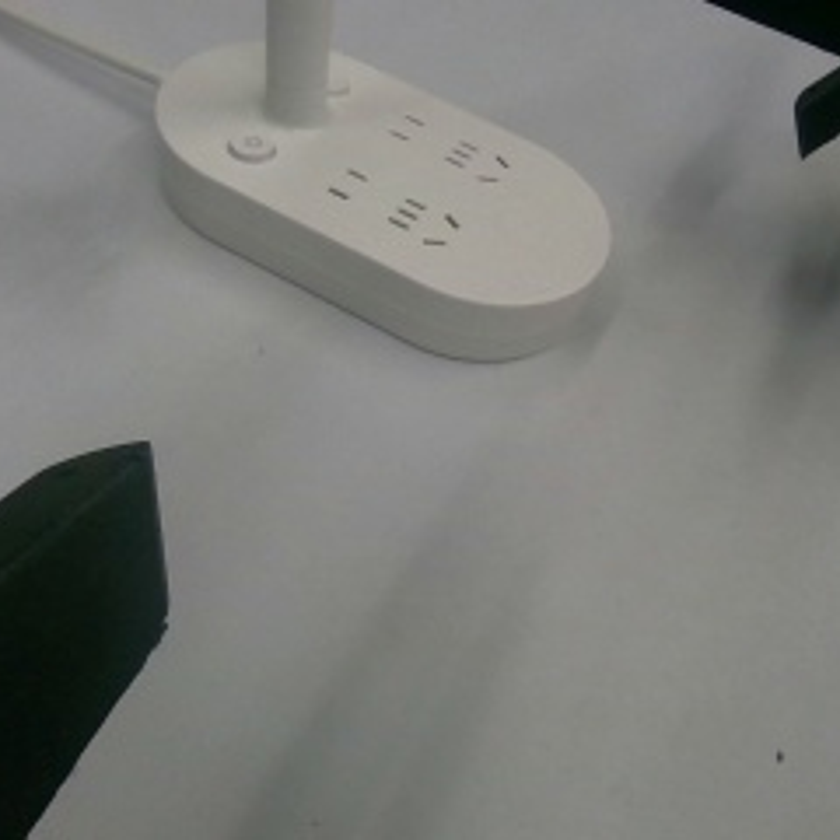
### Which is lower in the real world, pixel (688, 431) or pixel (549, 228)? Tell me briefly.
Pixel (688, 431) is lower.

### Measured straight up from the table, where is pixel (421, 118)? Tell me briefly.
It's 0.030 meters up.

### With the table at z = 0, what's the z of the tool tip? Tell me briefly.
The drop is 0.114 meters.

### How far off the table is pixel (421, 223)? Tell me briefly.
Its height is 0.030 meters.

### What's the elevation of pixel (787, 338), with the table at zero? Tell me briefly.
It's 0.000 meters up.

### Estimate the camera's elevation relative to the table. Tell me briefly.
The camera is at 0.209 meters.

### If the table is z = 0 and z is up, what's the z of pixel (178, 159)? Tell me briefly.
Its height is 0.029 meters.

